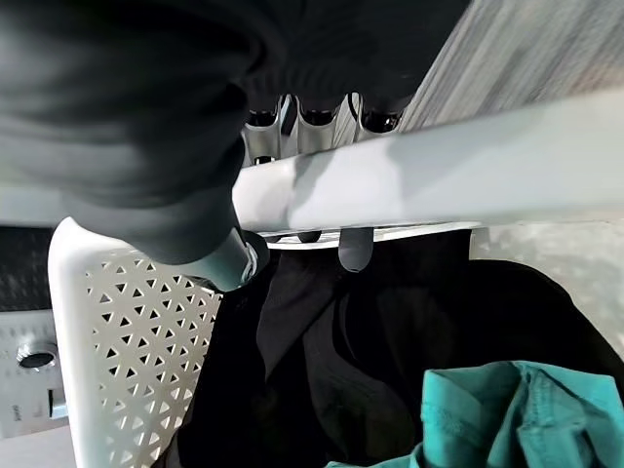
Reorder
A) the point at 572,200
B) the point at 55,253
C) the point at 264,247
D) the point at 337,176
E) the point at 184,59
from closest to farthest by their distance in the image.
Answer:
1. the point at 184,59
2. the point at 572,200
3. the point at 337,176
4. the point at 264,247
5. the point at 55,253

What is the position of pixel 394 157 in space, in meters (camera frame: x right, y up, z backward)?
(0.026, 0.024, -0.081)

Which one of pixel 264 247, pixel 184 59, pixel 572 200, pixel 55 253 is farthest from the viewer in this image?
pixel 55 253

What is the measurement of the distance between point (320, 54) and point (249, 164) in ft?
0.252

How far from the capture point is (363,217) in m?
0.091

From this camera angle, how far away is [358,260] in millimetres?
123

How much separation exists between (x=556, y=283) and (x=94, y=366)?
25.3 centimetres

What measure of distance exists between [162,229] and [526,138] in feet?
0.259

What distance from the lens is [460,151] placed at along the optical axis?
7.2 cm

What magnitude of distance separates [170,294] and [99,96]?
16.8 cm

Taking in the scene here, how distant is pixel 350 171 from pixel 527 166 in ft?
0.133

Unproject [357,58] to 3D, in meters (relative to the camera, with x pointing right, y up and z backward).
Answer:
(0.013, 0.041, -0.067)

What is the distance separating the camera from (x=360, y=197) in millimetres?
87

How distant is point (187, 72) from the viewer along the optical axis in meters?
0.044

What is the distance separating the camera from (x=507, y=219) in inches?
3.11

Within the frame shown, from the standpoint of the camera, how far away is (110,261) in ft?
0.525

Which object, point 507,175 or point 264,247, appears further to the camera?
point 264,247

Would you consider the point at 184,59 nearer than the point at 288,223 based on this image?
Yes

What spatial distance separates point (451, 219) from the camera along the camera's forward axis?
0.274ft

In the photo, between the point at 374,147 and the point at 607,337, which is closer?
the point at 374,147

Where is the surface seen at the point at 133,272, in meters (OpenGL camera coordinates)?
(-0.091, -0.014, -0.171)

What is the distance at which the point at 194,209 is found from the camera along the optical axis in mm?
64

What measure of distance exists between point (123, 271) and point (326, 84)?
0.478ft
